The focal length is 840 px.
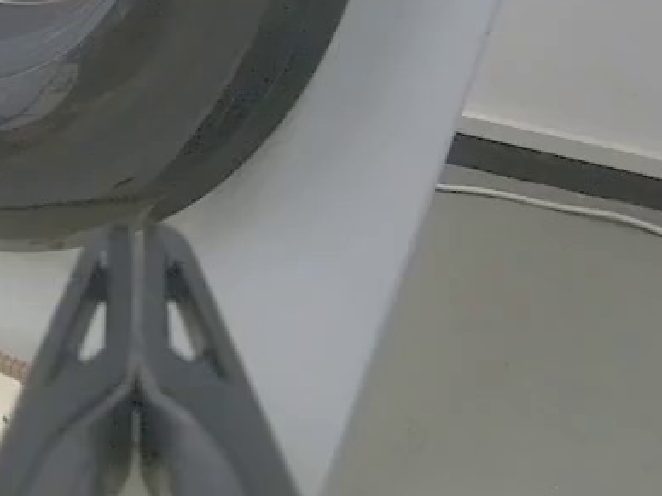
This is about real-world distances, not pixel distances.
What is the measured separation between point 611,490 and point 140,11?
0.575 m

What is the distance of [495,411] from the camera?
31.21 inches

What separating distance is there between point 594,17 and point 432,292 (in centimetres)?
33.1

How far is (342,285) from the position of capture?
1.640 feet

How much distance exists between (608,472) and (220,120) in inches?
20.77

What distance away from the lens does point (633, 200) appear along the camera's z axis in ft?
3.440

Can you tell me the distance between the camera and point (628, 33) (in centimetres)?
94.1

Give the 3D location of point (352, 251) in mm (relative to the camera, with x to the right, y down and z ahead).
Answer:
(10, 1, 482)

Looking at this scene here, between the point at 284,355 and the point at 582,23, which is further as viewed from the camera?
the point at 582,23

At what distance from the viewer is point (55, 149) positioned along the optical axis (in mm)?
426

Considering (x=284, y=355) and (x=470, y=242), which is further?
(x=470, y=242)

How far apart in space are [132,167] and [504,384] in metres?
0.501

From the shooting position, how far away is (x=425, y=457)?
739 millimetres

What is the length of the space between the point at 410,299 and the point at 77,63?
53.6cm

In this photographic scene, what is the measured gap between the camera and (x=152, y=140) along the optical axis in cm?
40.4

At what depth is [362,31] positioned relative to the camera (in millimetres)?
399

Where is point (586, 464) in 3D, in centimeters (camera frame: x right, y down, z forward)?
(20.3, 17.8, 77.1)

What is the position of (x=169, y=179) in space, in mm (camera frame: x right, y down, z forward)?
(-80, -34, 414)

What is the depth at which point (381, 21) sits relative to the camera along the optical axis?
396 millimetres

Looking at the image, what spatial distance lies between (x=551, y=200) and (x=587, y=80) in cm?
14.1
